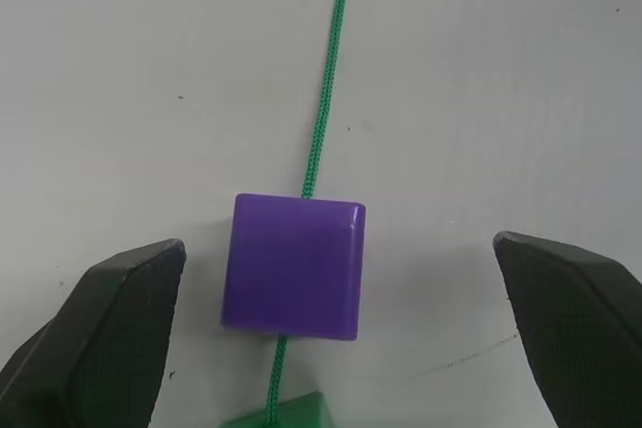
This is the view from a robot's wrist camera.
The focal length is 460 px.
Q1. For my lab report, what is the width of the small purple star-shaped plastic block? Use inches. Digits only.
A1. 1.1

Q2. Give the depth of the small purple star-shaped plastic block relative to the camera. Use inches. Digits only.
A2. 3.6

